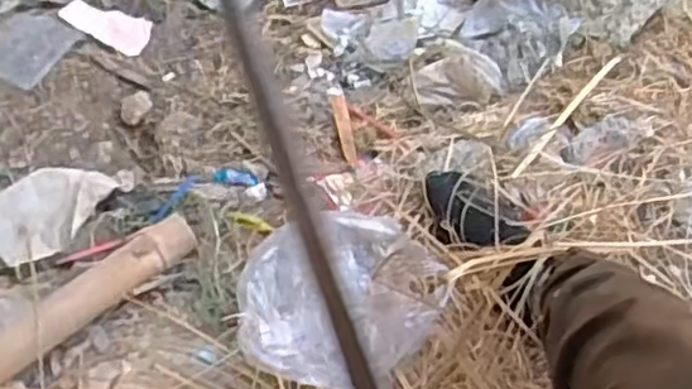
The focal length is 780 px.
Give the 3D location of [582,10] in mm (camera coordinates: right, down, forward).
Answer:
(339, -264, 1075)

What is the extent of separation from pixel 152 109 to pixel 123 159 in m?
0.079

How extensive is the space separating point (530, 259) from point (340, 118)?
0.397 meters

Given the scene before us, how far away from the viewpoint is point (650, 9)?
3.575 ft

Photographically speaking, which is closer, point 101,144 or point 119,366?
point 119,366

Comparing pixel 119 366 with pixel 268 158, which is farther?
pixel 268 158

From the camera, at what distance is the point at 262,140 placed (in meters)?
1.061

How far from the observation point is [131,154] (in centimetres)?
111.3

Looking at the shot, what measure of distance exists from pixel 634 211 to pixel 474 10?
0.403 meters

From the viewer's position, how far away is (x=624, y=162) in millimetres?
959

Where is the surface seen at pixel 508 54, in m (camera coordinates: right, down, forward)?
(0.228, -0.196, 1.069)

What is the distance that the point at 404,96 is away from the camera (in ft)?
3.554

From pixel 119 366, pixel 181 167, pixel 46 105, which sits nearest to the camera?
pixel 119 366

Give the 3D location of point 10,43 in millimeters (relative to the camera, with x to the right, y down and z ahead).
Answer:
(-477, -221, 1227)

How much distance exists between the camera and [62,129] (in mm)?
1144

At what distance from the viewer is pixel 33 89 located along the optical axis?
3.864 ft

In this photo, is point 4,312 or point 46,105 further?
point 46,105

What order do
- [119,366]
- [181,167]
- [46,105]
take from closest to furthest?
[119,366] < [181,167] < [46,105]

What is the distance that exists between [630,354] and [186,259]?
58.9cm

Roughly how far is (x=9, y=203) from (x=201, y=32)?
37.5 centimetres

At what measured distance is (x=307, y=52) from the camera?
45.42 inches

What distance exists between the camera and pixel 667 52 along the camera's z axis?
3.540 ft

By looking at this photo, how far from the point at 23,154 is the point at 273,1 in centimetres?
40.8
